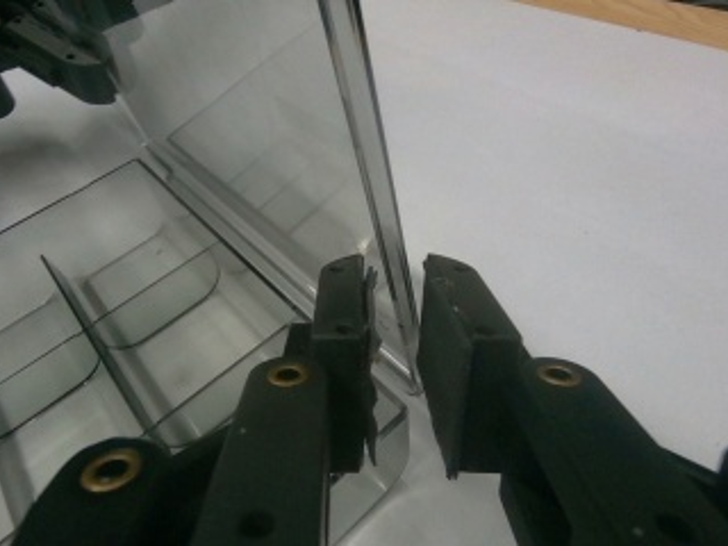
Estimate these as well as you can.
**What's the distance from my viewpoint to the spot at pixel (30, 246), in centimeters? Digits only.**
21.5

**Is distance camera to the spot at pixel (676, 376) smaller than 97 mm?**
no

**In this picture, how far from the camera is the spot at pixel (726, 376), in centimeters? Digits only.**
17.5

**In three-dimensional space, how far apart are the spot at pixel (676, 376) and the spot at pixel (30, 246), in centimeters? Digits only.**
26.6

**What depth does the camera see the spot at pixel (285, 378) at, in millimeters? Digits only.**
72

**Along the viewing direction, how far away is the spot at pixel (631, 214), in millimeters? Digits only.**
230

